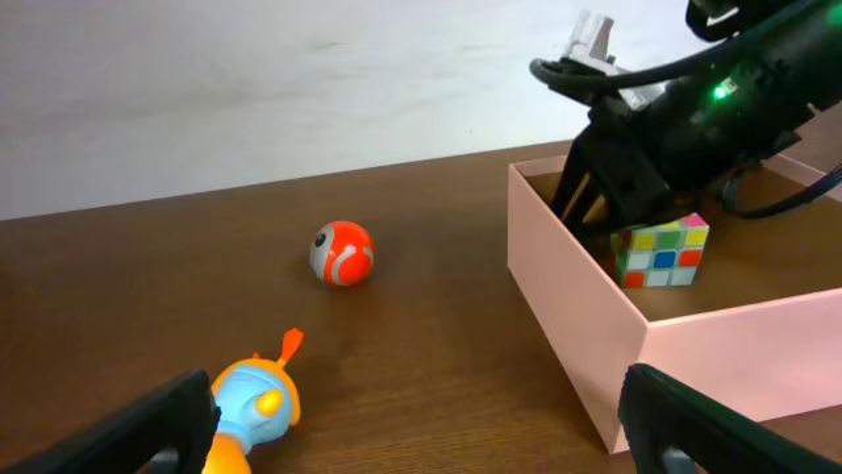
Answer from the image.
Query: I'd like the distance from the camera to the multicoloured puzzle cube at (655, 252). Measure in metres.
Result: The multicoloured puzzle cube at (655, 252) has a depth from the camera of 0.329 metres.
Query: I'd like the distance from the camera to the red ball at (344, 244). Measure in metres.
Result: The red ball at (344, 244) has a depth from the camera of 0.378 metres.
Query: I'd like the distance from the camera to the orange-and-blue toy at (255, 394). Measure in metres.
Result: The orange-and-blue toy at (255, 394) has a depth from the camera of 0.248 metres.
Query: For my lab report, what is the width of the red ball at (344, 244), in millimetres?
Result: To grasp the red ball at (344, 244), the gripper must open about 55 millimetres.
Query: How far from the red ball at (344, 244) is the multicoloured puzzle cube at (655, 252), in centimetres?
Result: The vector from the multicoloured puzzle cube at (655, 252) to the red ball at (344, 244) has a length of 25.5 centimetres.
